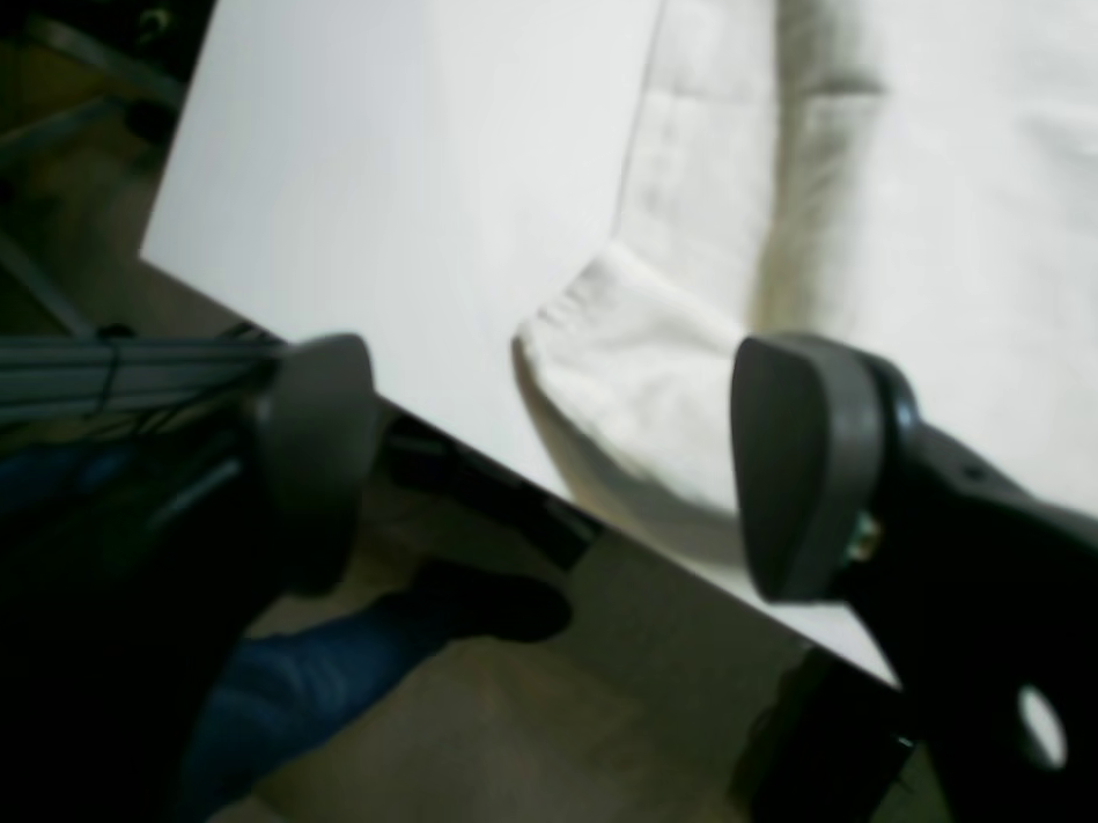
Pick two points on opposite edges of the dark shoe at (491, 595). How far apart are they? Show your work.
Physical span ≈ 9.5 cm
Edges: (484, 634), (496, 574)
Span in the image = √((496 - 484)² + (634 - 574)²) = 61 px
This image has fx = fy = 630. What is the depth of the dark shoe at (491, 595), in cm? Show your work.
Distance = focal length · physical span / span in the image = 630 · 9.5 / 61 = 98.1 cm
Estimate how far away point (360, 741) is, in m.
1.16
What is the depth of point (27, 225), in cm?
133.1
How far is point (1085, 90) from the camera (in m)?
0.16
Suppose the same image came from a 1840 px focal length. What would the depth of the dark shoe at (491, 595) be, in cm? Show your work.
Distance = focal length · physical span / span in the image = 1840 · 9.5 / 61 = 286.6 cm
